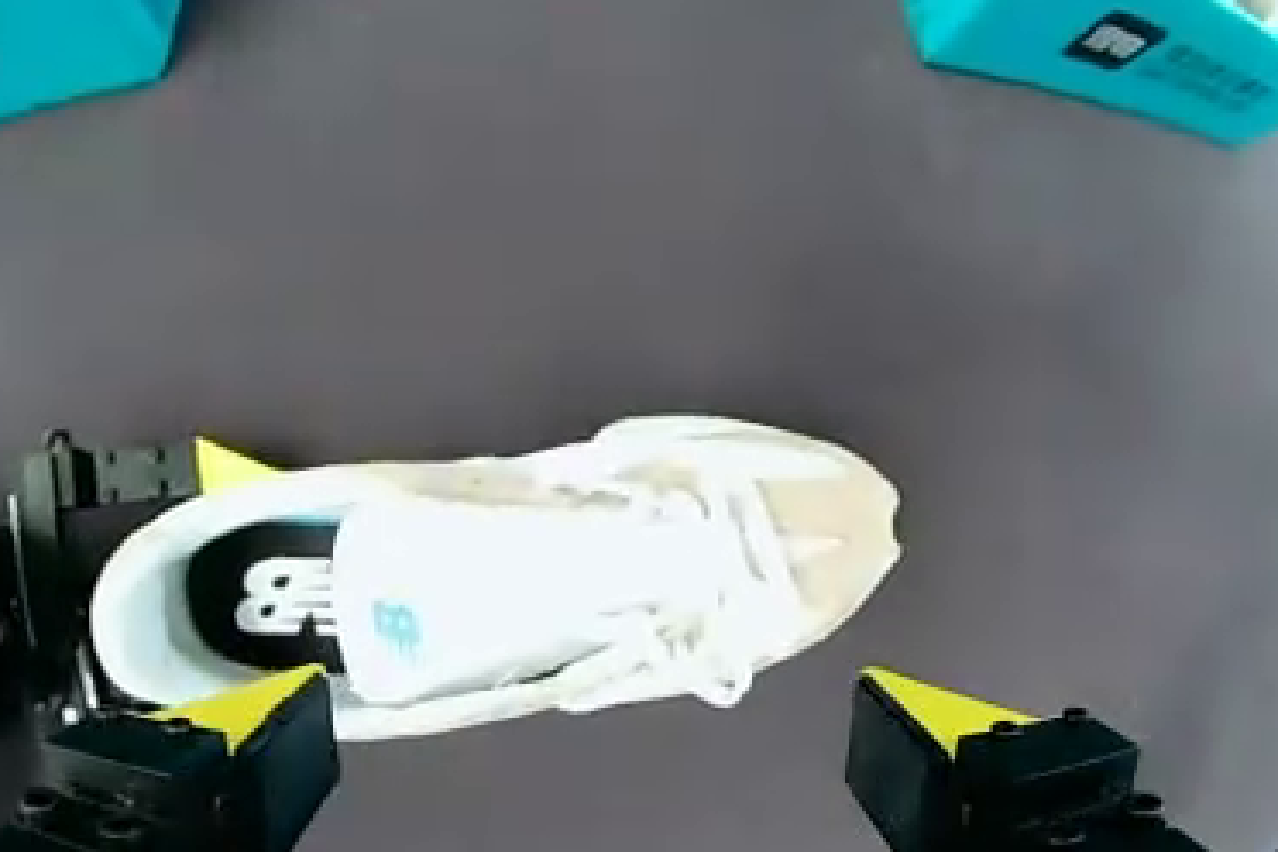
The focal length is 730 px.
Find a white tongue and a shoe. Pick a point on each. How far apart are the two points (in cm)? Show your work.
White tongue: pixel (458, 596), depth ≈ 20.8 cm
Shoe: pixel (651, 561), depth ≈ 21.7 cm
Gap across the image ≈ 5.8 cm
Depth gap = 21.7 − 20.8 = 0.9 cm
Total distance = √(gap across the image² + depth gap²) = √(5.8² + 0.9²) = 5.9 cm
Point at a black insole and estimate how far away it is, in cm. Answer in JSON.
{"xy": [259, 578], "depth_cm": 24.0}
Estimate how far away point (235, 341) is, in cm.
28.8
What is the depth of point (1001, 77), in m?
0.352
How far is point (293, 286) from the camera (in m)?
0.293
